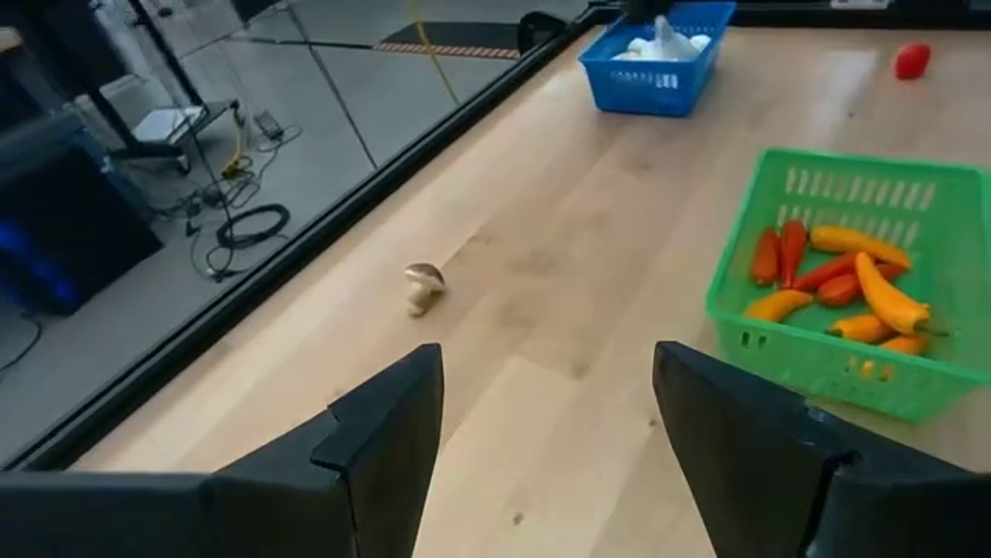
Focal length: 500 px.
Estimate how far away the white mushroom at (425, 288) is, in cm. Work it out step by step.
Real size ≈ 3.2 cm
Edges: (423, 264), (427, 309)
Size in pixels = √((427 − 423)² + (309 − 264)²) = 45 px
Distance = focal length × real size ÷ size in pixels = 500 × 3.2 ÷ 45 = 35.6 cm
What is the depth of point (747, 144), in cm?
42.3
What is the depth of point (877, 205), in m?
0.301
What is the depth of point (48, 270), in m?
1.903
